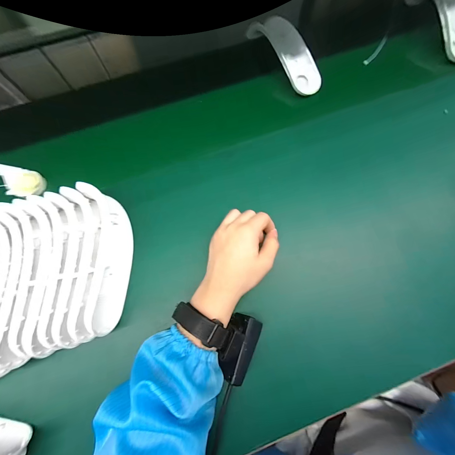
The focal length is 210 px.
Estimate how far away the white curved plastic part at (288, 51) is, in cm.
40.9
